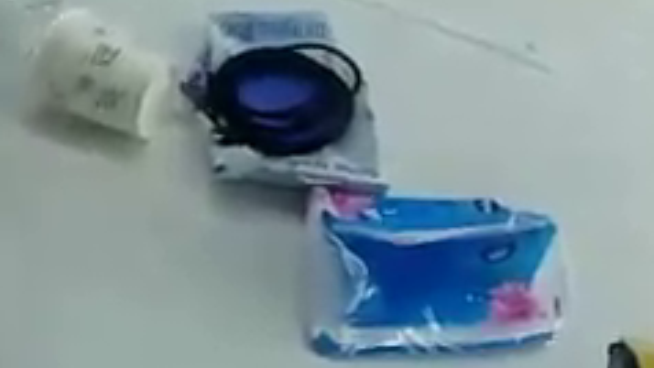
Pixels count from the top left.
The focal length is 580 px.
Q: Can I get the width of the paper cup at [108, 83]? In inches, please.
A: 2.2 inches
